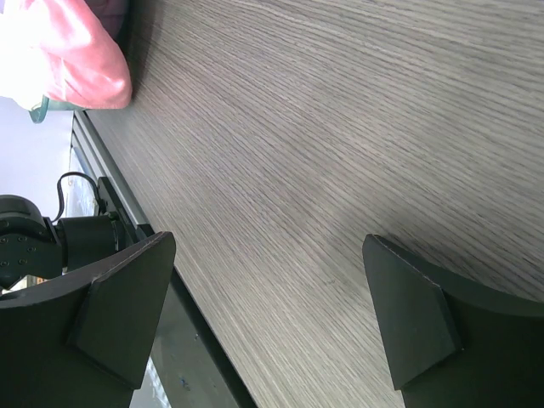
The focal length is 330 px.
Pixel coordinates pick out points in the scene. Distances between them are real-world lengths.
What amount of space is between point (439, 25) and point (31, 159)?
68.4 cm

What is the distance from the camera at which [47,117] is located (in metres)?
0.570

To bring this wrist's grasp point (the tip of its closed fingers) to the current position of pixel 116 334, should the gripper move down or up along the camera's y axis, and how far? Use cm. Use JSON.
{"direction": "down", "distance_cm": 2.0}

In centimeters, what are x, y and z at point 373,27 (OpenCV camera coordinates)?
(4.4, -7.8, 14.6)

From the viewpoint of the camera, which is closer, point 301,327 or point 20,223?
point 301,327

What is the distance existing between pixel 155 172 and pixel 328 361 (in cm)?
24.3

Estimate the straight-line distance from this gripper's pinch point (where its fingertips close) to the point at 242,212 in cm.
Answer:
7.8

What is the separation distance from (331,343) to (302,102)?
12.9 centimetres

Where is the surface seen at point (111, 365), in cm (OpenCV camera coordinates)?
(-4.6, 4.6, 9.4)

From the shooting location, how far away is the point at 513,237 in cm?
11.1

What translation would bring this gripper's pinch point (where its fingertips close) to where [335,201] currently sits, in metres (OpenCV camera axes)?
(0.034, -0.019, 0.017)

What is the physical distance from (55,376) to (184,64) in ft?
0.853

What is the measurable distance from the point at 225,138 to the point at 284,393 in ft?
0.560

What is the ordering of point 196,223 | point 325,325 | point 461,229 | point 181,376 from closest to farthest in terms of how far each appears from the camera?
point 461,229 < point 325,325 < point 196,223 < point 181,376

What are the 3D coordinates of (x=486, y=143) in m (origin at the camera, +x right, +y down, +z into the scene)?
(0.075, -0.021, 0.115)

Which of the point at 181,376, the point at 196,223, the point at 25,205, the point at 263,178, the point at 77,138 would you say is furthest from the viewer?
the point at 77,138

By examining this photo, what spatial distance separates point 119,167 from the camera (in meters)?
0.414

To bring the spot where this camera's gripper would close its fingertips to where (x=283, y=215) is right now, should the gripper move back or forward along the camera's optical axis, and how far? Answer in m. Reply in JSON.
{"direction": "forward", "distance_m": 0.046}

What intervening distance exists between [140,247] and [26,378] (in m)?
0.061

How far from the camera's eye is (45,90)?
0.326 m

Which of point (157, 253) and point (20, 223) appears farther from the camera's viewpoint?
point (20, 223)

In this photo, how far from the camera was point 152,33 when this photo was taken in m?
0.323

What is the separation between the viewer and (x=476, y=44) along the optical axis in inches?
4.58

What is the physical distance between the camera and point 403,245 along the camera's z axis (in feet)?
0.460

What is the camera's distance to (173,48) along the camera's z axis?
0.953 feet

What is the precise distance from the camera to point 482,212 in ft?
0.384

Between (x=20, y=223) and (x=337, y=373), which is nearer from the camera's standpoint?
(x=337, y=373)
